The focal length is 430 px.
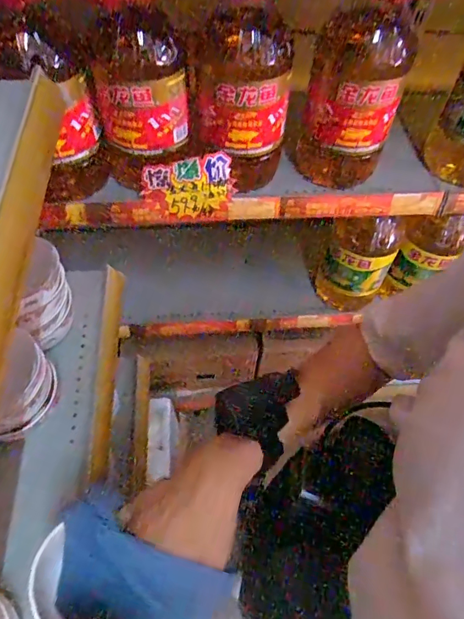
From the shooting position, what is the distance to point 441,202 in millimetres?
778

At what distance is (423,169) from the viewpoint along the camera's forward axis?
0.788 m

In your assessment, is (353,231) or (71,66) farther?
(353,231)

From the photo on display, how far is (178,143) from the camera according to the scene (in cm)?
69.6

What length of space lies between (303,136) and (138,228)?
320 millimetres

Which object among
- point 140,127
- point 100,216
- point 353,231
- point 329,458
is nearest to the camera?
point 329,458

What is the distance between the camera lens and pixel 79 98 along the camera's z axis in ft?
2.033

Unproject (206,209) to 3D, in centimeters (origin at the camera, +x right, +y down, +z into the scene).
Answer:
(-4.4, -17.5, 74.9)

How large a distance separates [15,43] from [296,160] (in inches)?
17.49

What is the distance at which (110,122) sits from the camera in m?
0.650

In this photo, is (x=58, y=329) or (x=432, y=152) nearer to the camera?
(x=58, y=329)

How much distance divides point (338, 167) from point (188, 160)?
271 millimetres

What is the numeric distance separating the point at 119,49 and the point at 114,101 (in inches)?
2.96

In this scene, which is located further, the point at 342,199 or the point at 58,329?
the point at 342,199

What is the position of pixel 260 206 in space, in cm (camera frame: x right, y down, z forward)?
(5.0, -18.0, 75.1)

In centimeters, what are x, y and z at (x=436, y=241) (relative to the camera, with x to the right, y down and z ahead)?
(43.4, -14.5, 91.1)

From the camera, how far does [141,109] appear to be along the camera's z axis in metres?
0.631

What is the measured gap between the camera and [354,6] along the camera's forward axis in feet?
1.875

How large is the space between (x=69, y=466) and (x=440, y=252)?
841 millimetres

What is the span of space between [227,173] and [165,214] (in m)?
0.129

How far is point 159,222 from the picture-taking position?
0.757m

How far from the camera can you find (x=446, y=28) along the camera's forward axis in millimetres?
635

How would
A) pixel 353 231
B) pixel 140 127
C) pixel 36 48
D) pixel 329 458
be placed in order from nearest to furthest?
pixel 329 458 → pixel 36 48 → pixel 140 127 → pixel 353 231
